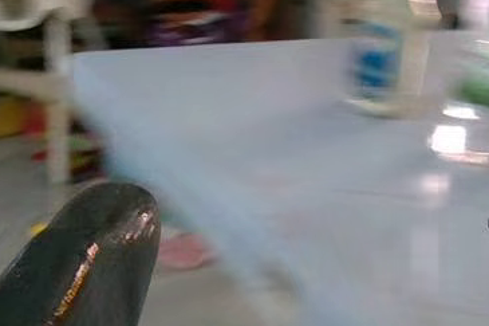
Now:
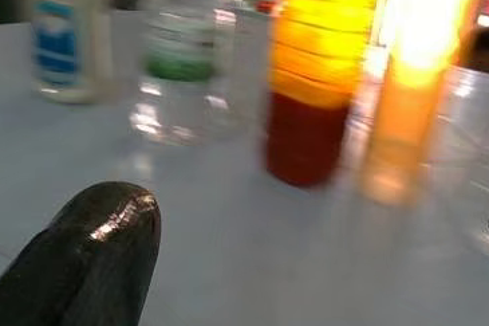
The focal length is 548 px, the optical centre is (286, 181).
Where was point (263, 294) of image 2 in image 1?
out of view
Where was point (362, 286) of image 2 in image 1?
out of view
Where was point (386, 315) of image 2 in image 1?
out of view
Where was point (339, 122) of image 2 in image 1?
out of view
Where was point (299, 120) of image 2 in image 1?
out of view
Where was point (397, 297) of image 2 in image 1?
out of view
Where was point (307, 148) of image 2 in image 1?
out of view
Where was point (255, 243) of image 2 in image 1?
out of view
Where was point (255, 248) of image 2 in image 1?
out of view
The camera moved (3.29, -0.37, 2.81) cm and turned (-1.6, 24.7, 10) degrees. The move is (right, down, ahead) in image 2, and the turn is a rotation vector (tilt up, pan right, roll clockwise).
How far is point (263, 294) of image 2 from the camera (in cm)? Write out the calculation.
In image 1: out of view, so can't triangulate
Depth ≈ 26.9 cm
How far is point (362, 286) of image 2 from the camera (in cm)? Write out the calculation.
In image 1: out of view, so can't triangulate
Depth ≈ 28.9 cm
